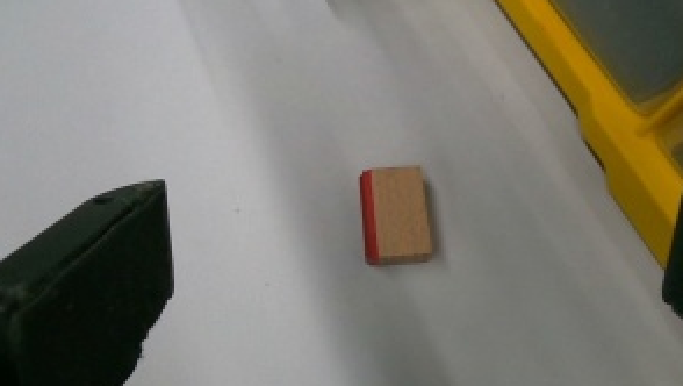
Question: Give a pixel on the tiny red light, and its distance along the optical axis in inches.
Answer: no tiny red light visible

Question: Locate the yellow-framed organizer with one point.
Answer: (616, 129)

Question: Which is more close to camera, the surface at (131, 347) or the small wooden block?
Answer: the surface at (131, 347)

